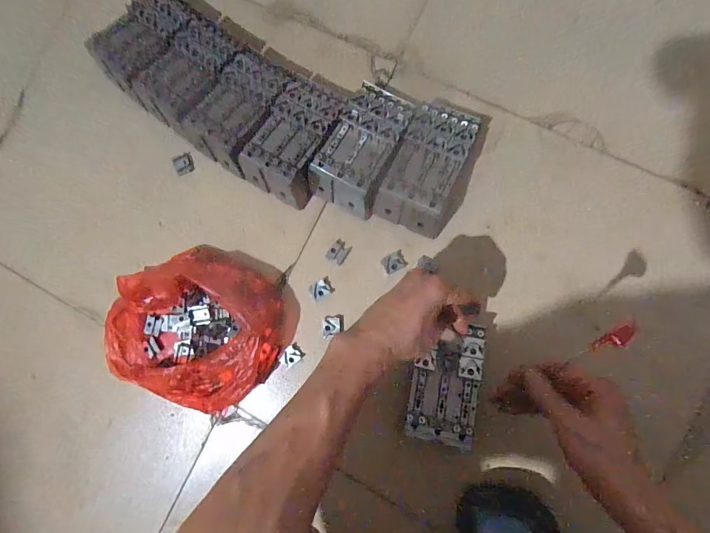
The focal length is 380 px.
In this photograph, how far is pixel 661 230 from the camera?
44.1 cm

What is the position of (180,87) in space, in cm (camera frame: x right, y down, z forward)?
(-21.9, -22.5, 47.9)

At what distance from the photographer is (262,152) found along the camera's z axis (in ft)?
1.486

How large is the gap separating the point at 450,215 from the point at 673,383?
31.9 centimetres

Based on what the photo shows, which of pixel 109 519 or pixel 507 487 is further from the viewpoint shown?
pixel 109 519

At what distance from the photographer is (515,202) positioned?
470 mm

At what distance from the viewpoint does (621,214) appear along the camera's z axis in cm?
45.0

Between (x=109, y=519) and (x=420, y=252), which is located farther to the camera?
(x=109, y=519)

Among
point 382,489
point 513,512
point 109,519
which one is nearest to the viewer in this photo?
point 513,512

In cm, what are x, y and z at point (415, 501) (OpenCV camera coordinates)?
(7.6, 29.3, 47.6)

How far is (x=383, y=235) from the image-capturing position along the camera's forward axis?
0.487 m

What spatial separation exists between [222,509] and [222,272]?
0.284 meters

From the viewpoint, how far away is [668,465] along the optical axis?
1.409 ft

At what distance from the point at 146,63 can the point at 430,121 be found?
0.368 metres

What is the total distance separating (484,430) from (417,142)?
366mm

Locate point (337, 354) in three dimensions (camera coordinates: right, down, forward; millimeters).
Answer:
(-15, 74, 324)

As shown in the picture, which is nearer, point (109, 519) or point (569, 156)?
point (569, 156)

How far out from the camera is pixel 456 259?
47.5 centimetres

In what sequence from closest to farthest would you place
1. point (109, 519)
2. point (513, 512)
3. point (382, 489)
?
point (513, 512) → point (382, 489) → point (109, 519)

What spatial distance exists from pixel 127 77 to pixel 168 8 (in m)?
0.108

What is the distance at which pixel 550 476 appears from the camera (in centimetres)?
45.4

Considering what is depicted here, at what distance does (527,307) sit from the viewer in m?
0.464

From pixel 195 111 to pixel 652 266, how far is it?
574 mm
